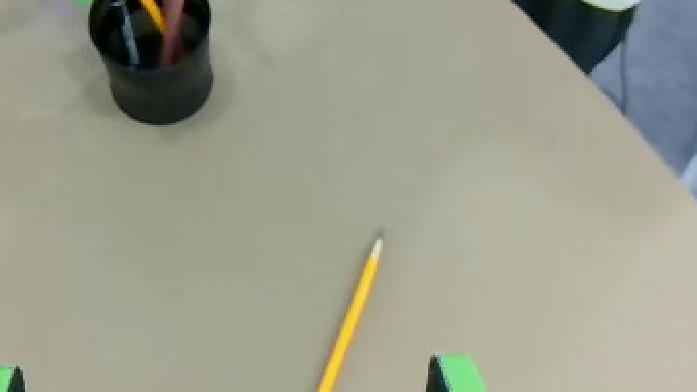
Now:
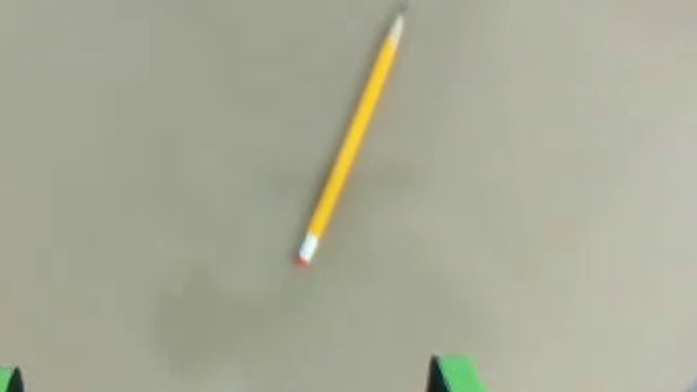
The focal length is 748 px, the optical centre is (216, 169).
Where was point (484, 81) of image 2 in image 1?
[450, 284]
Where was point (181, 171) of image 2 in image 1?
[212, 358]
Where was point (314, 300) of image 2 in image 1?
out of view
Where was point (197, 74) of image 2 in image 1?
[225, 285]
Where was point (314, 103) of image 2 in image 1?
[315, 306]
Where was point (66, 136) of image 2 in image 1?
[123, 329]
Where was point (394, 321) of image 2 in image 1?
out of view
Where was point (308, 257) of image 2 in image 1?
out of view
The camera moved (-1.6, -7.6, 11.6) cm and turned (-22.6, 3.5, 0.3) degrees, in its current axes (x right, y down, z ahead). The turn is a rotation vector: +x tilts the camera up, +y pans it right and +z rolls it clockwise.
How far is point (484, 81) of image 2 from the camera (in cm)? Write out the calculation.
Match in image 1: (450, 284)
Lens distortion: too large to triangulate
Depth ≈ 41.3 cm
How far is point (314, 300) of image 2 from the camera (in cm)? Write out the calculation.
Match in image 1: out of view, so can't triangulate
Depth ≈ 41.8 cm
